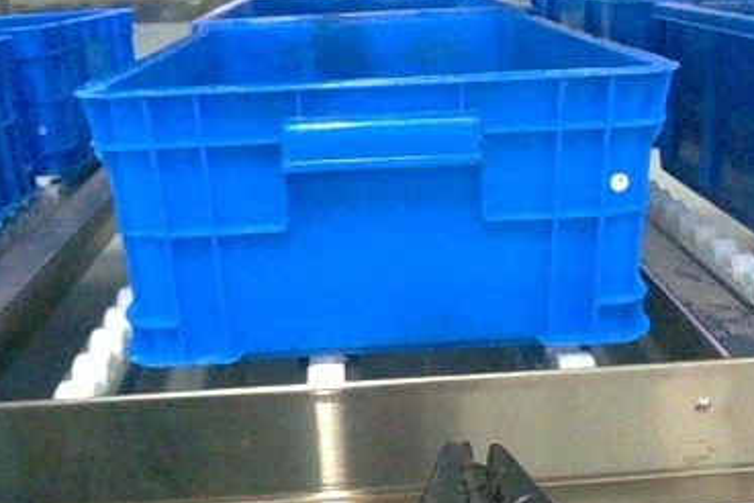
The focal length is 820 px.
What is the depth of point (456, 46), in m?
0.85
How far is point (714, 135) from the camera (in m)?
0.74
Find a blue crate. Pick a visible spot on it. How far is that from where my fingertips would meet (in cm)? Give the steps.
Where the fingertips would meet: pixel (459, 485), depth: about 10.1 cm
Blue crate: pixel (385, 180), depth: about 44.5 cm
Forward = object depth - fingertip depth = 44.5 - 10.1 = 34.4 cm
Right of the fingertips: about -1.0 cm
Down from the fingertips: about -8.8 cm
Total distance = sqrt(forward^2 + right^2 + down^2) = sqrt(34.4^2 + (-1.0)^2 + (-8.8)^2) = 35.5 cm
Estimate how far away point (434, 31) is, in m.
0.84
